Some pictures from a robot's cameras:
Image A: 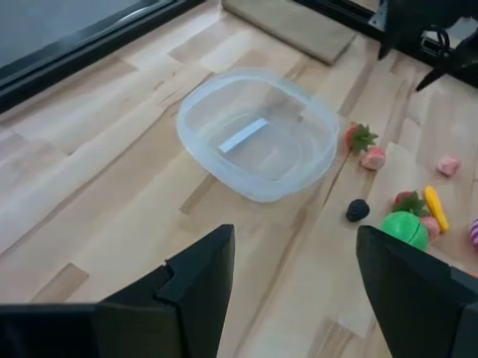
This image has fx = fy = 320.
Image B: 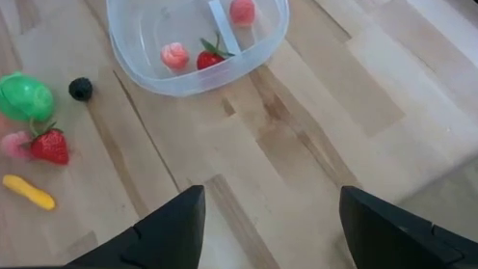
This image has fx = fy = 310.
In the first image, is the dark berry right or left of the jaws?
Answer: right
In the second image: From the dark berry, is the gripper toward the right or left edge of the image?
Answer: right
